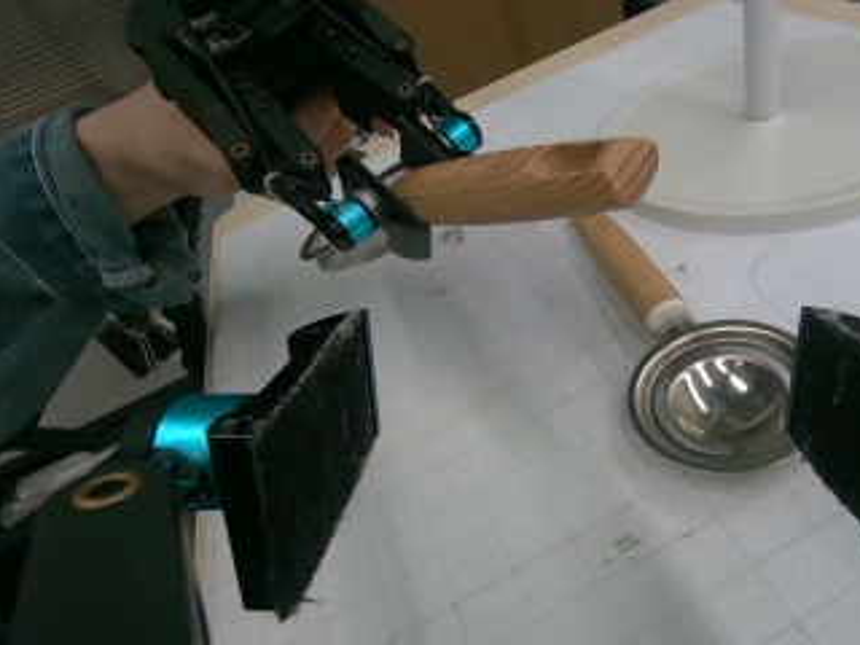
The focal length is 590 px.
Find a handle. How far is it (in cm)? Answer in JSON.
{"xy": [573, 178], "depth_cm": 12.7}
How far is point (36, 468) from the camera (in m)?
1.320
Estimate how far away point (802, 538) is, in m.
0.187
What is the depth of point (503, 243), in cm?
36.0
